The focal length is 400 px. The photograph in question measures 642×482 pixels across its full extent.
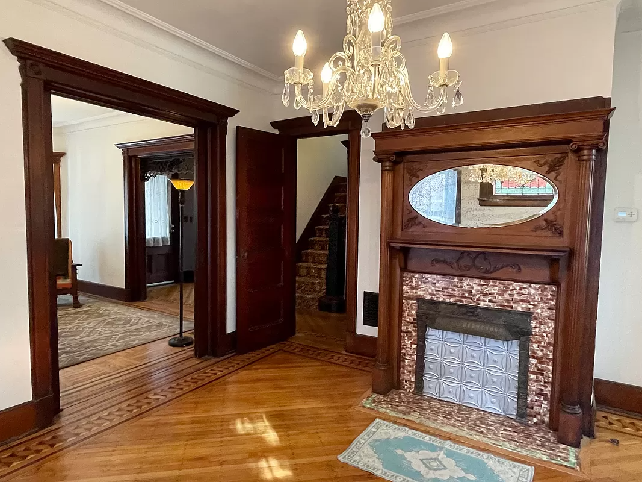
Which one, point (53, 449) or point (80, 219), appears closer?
point (53, 449)

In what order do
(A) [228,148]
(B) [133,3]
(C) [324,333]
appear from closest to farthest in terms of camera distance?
(B) [133,3] → (A) [228,148] → (C) [324,333]

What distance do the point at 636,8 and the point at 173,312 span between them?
562 cm

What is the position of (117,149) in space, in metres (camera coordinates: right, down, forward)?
(-3.08, -1.37, 5.93)

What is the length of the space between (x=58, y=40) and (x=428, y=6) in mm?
2538

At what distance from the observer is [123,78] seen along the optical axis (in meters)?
2.87

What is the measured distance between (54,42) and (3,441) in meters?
2.51

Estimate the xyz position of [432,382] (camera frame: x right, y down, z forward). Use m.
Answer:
(0.85, 1.08, 3.10)

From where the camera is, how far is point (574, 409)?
2.51 meters

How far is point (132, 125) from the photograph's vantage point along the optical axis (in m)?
5.72

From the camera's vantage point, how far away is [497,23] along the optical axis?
2995 millimetres

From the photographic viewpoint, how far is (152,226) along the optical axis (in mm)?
7663

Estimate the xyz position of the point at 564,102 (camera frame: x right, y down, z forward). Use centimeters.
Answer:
(166, -94, 279)

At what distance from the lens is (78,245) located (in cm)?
651

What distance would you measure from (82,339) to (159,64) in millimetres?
3017

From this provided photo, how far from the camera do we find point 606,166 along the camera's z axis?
108 inches

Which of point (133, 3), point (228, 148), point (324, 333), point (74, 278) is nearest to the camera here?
point (133, 3)

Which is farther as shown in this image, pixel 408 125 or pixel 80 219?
pixel 80 219

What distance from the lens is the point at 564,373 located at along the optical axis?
258 cm

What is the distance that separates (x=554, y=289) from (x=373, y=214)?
1614 millimetres

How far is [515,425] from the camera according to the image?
8.97 feet

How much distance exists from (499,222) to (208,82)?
2.78m

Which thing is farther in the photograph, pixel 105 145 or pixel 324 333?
pixel 105 145
